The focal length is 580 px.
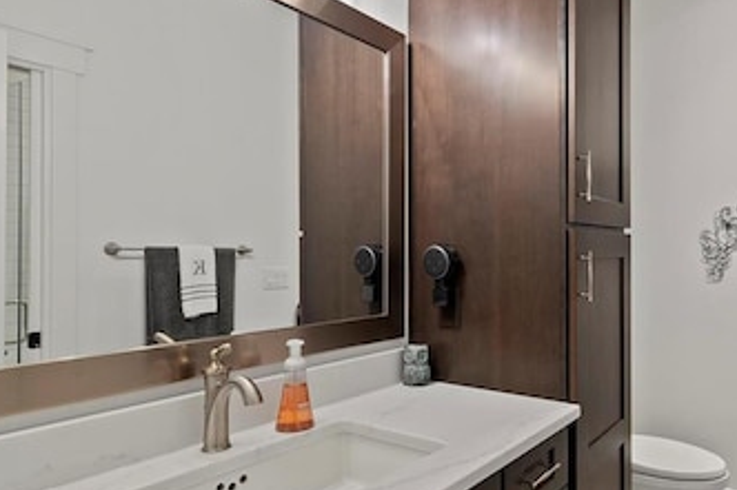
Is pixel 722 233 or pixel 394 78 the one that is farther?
pixel 722 233

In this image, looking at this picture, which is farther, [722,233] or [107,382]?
[722,233]

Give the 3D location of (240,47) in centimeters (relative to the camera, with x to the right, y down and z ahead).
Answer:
(-28, -47, 150)

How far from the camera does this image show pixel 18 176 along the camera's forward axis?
1165mm

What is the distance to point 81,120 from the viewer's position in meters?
1.24

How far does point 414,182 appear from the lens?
1774mm

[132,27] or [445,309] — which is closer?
[132,27]

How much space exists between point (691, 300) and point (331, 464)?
1.90m

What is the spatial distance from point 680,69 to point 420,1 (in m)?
1.48

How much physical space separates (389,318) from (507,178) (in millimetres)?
550

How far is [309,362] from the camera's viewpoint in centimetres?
157

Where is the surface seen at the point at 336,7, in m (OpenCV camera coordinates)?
(-0.07, -0.65, 1.65)

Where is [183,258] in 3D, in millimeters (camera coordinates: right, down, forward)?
(-374, 29, 1372)

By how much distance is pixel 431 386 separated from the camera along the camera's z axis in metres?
1.68

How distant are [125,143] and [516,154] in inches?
34.9

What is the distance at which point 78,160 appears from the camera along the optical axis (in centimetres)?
123

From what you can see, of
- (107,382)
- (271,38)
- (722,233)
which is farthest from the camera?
(722,233)

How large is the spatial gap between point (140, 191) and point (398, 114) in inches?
30.3

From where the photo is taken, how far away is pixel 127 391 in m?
1.24

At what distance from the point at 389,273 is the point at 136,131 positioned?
0.76 metres

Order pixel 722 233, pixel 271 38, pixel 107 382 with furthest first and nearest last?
pixel 722 233, pixel 271 38, pixel 107 382

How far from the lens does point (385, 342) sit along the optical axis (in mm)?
1760

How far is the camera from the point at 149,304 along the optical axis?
4.27 feet
